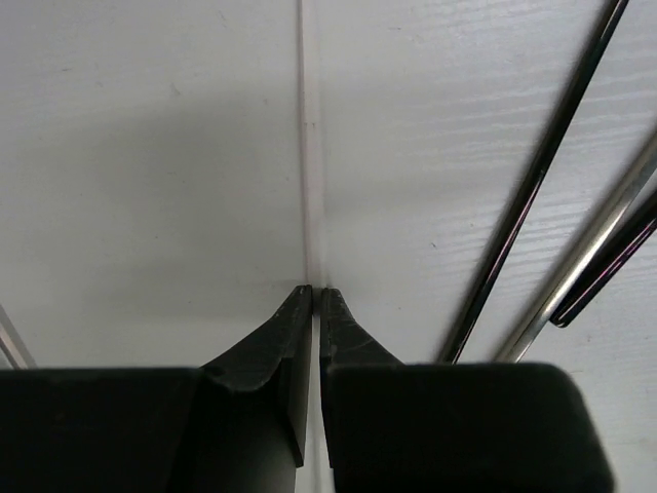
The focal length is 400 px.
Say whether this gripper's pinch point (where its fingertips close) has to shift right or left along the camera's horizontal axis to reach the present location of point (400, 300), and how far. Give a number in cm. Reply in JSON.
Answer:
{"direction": "right", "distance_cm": 3.3}

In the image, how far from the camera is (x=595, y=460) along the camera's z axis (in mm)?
29

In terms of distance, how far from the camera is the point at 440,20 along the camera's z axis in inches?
4.55

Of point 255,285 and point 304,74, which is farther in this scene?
point 255,285

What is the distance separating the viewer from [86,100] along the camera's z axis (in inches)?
5.18

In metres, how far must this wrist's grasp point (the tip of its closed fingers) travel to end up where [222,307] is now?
0.040

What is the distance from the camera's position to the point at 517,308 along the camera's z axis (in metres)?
0.152

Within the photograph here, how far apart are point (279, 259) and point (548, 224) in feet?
0.315

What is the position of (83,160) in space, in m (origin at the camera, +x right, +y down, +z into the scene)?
(-0.087, -0.032, 0.140)

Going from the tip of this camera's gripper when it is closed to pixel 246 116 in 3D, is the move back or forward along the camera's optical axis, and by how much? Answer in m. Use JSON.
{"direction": "back", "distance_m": 0.019}

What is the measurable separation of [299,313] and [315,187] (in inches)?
1.84

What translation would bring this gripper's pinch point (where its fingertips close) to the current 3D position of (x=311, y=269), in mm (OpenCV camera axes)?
(-2, -10, 2)

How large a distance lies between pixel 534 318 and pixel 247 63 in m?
0.137

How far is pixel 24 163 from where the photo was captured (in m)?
0.142

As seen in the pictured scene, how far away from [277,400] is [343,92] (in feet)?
0.316

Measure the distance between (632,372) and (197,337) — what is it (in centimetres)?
17.9

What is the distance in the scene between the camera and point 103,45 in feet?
0.409

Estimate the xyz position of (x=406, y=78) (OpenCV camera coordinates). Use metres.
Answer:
(0.023, -0.053, 0.122)

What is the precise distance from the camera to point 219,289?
0.158m

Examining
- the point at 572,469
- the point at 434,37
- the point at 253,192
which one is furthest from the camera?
the point at 253,192

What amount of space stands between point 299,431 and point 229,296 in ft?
0.244

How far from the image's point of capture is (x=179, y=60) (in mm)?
125

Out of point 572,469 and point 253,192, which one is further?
point 253,192

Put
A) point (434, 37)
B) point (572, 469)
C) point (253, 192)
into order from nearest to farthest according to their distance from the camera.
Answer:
point (572, 469) → point (434, 37) → point (253, 192)

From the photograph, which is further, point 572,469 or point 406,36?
point 406,36

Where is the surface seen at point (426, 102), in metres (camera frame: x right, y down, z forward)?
(0.030, -0.047, 0.125)

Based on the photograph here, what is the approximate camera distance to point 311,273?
0.499 ft
